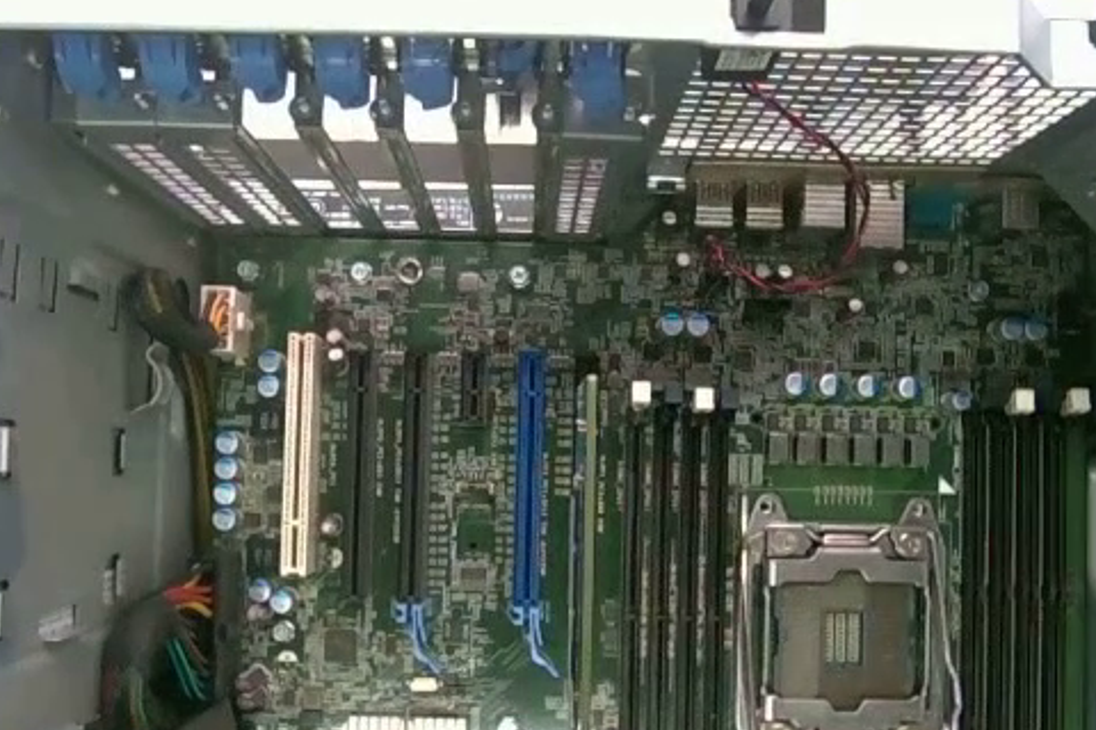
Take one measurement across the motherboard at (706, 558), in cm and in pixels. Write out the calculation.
Real size ~ 30.5 cm
Opposite edges: (247, 558), (1083, 558)
Size in pixels = 1083 - 247 = 836 px
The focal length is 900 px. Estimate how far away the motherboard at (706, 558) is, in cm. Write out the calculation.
Distance from the camera = focal length * real size / size in pixels = 900 * 30.5 / 836 = 32.8 cm
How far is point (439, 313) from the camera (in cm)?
33.1
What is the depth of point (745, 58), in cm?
19.4
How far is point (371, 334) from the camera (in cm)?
33.1
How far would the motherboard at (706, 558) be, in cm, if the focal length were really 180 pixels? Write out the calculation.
Distance from the camera = focal length * real size / size in pixels = 180 * 30.5 / 836 = 6.6 cm
